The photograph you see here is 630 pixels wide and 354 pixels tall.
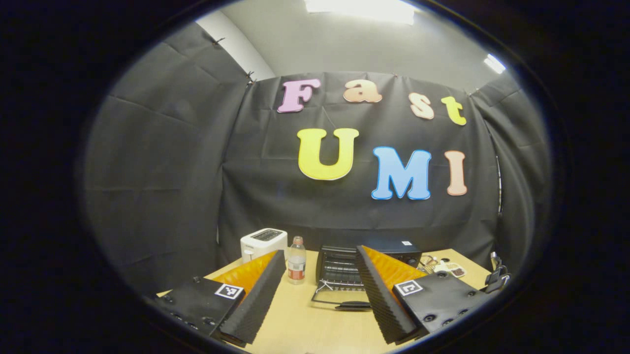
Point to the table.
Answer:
(304,324)

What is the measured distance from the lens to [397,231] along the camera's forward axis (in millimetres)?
748

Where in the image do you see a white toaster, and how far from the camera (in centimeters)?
[263,243], 53.3 centimeters

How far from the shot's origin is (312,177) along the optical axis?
33.96 inches

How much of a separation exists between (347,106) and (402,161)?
51.9cm

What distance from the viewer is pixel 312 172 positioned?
86.7 centimetres

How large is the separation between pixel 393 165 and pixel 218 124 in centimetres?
112.9

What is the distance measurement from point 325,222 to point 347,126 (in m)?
0.643

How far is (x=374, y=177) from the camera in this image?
808mm

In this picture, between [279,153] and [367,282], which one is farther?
[279,153]

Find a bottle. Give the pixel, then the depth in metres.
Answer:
[296,267], 0.479 metres

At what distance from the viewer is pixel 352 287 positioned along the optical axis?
0.452 meters

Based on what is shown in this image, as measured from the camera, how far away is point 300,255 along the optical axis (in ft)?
1.598

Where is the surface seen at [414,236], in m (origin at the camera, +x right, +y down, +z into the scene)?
(0.568, 0.359, 0.724)

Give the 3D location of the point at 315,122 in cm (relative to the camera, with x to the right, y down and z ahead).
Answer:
(0.3, -41.3, 91.9)

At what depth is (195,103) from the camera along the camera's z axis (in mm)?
666

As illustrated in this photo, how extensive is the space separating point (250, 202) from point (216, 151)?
431mm

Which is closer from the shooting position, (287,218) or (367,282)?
(367,282)

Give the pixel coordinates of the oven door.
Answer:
(339, 300)

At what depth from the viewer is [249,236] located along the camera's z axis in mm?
580

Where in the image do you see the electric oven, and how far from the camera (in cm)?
(342,267), 54.3 cm

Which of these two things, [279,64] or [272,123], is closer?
[272,123]
